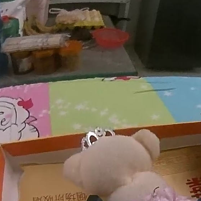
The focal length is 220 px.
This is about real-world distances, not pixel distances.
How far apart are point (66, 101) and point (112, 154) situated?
0.142 m

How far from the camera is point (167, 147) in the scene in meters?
0.188

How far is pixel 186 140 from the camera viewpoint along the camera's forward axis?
0.616ft

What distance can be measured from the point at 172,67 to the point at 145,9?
59.4cm

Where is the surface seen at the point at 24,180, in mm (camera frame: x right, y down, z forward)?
(-64, 61, 165)

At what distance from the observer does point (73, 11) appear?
4.068ft

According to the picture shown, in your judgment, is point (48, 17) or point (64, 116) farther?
point (48, 17)

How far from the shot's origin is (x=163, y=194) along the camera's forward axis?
103 mm

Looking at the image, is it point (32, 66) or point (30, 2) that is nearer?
point (32, 66)

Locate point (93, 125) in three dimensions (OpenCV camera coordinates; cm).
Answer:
(-0.7, 2.5, 22.1)

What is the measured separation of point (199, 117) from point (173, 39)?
5.571 feet

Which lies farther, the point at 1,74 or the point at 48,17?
the point at 48,17

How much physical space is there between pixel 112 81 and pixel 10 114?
135mm

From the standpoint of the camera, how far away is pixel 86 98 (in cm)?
25.8

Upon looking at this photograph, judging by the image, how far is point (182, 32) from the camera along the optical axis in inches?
68.13

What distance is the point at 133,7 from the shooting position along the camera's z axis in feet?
6.339

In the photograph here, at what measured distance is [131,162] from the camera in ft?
0.398
